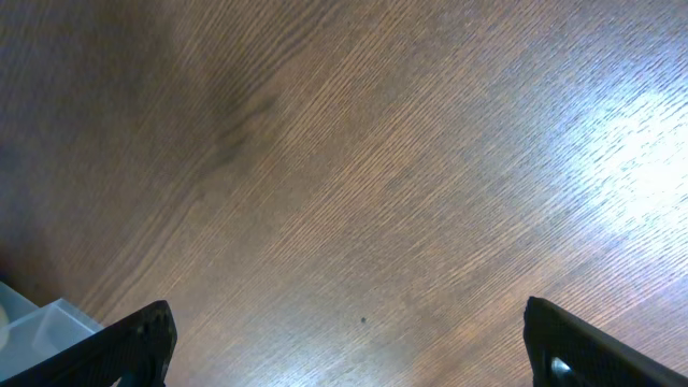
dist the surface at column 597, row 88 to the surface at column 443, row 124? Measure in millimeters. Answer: 90 millimeters
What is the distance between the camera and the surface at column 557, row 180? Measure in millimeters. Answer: 226 millimeters
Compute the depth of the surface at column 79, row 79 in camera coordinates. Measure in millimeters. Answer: 269 millimeters
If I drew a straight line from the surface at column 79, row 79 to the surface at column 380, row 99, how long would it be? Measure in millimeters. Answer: 234 millimeters
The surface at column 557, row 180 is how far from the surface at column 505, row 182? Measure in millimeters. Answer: 32 millimeters
